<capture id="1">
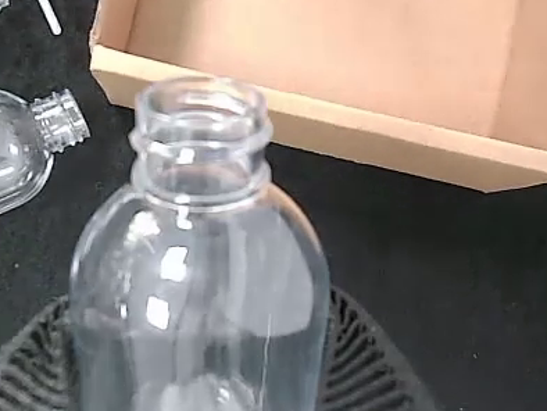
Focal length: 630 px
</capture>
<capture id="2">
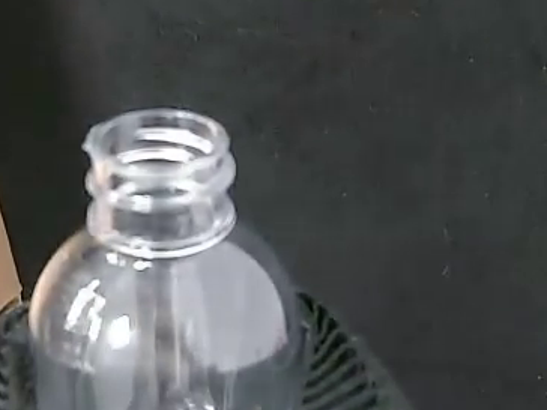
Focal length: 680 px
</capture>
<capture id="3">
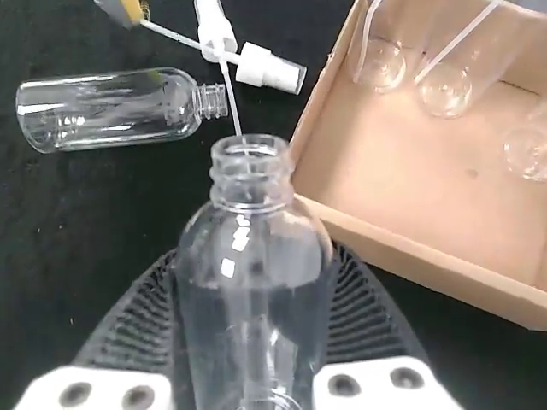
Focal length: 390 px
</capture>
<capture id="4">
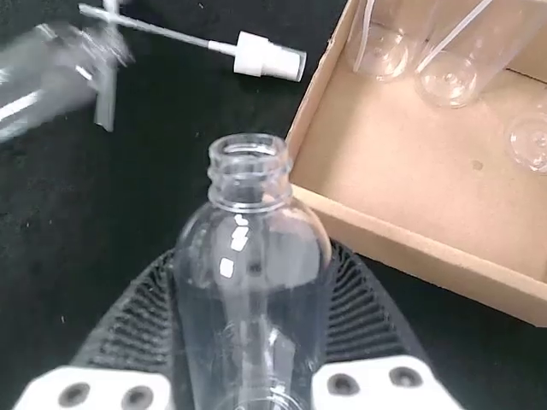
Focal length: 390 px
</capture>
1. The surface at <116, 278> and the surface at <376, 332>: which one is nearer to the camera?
the surface at <376, 332>
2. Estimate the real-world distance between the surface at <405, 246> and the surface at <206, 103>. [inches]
5.7 inches
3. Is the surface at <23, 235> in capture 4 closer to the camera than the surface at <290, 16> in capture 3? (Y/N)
Y
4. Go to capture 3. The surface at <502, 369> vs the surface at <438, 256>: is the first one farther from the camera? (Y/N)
Y
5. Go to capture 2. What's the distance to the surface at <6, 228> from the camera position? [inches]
8.3 inches
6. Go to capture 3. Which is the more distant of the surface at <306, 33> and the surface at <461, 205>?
the surface at <306, 33>
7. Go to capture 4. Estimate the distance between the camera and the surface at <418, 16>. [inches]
8.9 inches
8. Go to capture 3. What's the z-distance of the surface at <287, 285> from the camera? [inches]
4.0 inches
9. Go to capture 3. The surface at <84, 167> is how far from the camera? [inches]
9.3 inches
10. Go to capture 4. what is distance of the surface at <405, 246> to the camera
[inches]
6.2 inches
